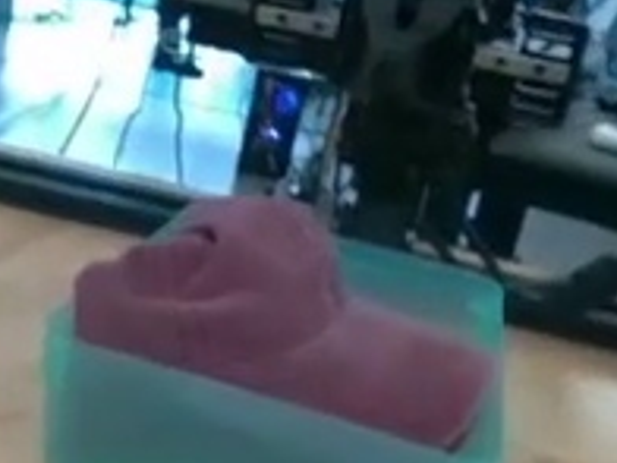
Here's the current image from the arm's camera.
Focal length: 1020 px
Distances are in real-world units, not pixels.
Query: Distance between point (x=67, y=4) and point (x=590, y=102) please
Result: About 3689 mm
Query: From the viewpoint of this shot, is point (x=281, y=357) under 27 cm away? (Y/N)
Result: N
